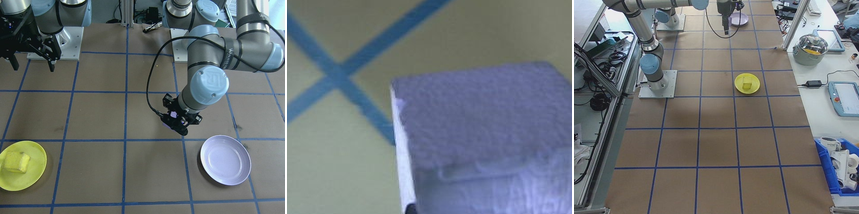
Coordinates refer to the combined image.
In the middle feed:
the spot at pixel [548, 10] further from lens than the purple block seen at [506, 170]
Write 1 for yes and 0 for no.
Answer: 1
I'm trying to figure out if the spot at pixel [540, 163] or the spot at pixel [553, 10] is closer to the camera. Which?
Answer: the spot at pixel [540, 163]
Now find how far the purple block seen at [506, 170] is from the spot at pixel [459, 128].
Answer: 1.9 centimeters
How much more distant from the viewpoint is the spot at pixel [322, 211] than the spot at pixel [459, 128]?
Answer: 19.1 centimeters
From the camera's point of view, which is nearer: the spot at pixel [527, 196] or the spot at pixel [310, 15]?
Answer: the spot at pixel [527, 196]
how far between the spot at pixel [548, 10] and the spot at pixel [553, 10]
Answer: 0.3 centimeters
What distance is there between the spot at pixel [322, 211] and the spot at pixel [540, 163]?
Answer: 22.9 centimeters
